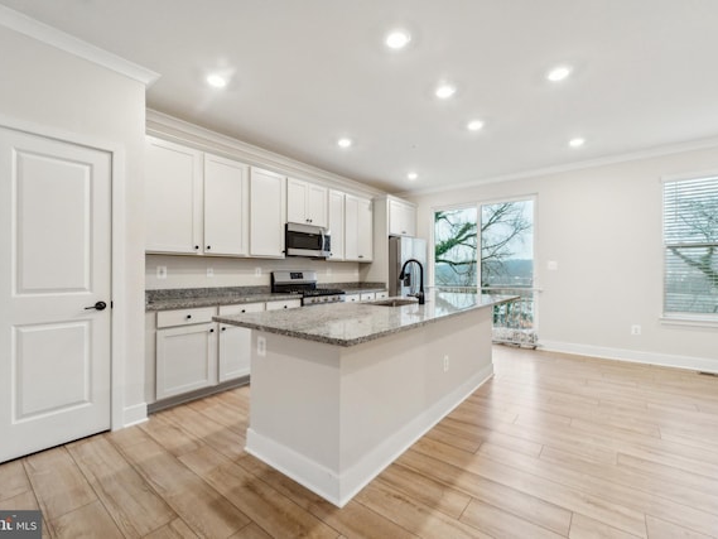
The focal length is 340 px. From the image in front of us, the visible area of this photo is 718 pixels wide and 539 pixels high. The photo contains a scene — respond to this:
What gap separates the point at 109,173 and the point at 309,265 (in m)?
2.67

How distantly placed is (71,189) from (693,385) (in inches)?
217

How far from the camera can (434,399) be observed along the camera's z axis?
97.9 inches

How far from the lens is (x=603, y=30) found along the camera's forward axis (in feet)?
6.64

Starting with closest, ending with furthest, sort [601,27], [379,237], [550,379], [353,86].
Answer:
1. [601,27]
2. [353,86]
3. [550,379]
4. [379,237]

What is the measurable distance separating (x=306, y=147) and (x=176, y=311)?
90.5 inches

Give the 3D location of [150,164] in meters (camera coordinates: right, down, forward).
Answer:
(-1.79, -0.90, 2.88)

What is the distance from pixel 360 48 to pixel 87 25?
165cm

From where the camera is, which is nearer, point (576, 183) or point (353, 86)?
point (353, 86)

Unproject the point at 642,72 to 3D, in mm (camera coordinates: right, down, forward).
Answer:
(2074, -1437, 2451)

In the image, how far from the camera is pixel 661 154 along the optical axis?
3993mm

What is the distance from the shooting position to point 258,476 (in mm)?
1820

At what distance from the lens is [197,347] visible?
2.91 m

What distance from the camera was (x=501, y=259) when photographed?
5.21 meters

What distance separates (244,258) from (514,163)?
3.74m

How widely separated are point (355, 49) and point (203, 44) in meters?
0.99

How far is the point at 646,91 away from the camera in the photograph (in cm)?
271

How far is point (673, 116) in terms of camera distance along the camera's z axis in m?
3.18

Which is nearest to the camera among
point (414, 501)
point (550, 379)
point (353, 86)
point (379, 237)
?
point (414, 501)

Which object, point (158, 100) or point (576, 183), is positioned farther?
point (576, 183)

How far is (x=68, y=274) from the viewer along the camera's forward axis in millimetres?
2163

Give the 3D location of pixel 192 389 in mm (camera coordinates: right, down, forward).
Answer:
(-1429, 1029, 2872)

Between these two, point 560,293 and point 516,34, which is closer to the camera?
point 516,34
